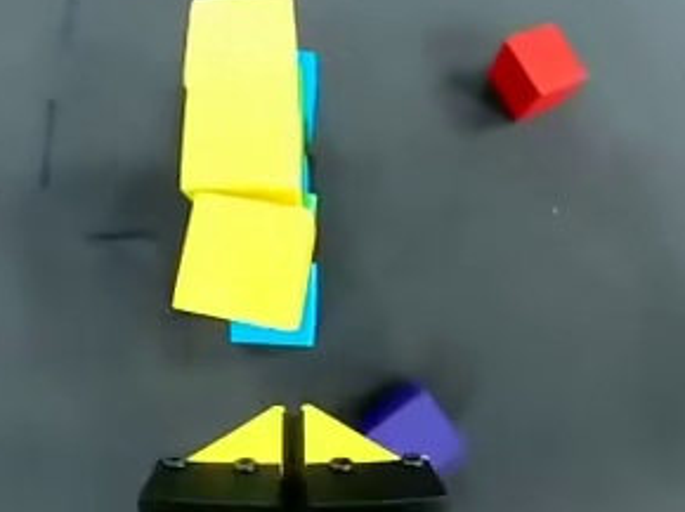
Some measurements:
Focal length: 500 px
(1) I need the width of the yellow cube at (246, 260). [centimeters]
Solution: Around 3.0 centimeters.
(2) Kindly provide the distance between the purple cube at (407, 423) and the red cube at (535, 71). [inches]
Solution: Around 6.0 inches.
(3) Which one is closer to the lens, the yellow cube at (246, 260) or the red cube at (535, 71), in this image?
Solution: The yellow cube.
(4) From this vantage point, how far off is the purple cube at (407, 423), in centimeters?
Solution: Around 16.5 centimeters.
